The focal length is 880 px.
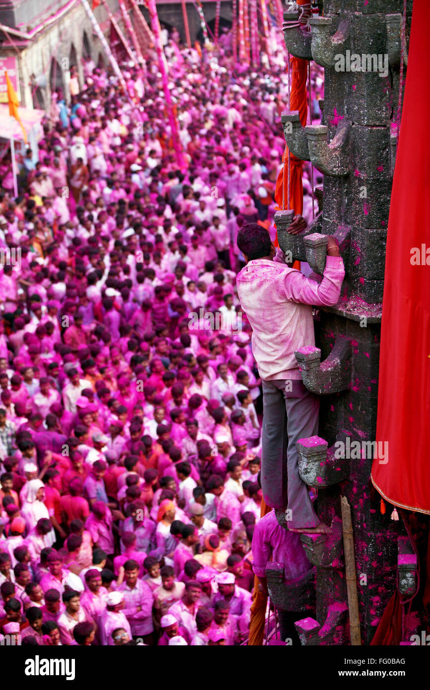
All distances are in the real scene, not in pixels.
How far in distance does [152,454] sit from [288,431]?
396cm

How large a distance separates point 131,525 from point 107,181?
384 inches

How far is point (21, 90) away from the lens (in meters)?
20.0

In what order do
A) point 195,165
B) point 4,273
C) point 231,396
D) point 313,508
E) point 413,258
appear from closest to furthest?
point 413,258 → point 313,508 → point 231,396 → point 4,273 → point 195,165

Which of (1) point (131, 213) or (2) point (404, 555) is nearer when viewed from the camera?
(2) point (404, 555)

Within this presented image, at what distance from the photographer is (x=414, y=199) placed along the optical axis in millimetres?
3580

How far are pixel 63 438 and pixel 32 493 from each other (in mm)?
964

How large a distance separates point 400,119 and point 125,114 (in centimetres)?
1800

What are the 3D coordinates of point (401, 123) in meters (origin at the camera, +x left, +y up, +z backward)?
(-0.76, 0.91, -3.58)

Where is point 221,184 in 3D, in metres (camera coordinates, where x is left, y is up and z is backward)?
(-0.11, 2.77, -15.08)

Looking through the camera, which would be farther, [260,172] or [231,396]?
[260,172]

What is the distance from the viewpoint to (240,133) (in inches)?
709

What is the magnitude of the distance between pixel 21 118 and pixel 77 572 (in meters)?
11.7

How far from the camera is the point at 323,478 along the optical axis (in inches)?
160

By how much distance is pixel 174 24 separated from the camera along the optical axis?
36.6 meters

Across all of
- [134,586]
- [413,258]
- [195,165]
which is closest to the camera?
[413,258]

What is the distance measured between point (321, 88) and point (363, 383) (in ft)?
57.8

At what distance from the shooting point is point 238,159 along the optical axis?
1619 cm

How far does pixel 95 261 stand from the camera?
38.9 feet

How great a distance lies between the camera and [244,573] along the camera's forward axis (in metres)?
6.91

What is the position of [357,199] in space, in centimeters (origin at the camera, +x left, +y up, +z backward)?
(-63, 65, -389)

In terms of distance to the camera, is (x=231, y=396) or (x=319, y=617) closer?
(x=319, y=617)

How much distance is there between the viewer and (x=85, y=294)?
11.1 metres
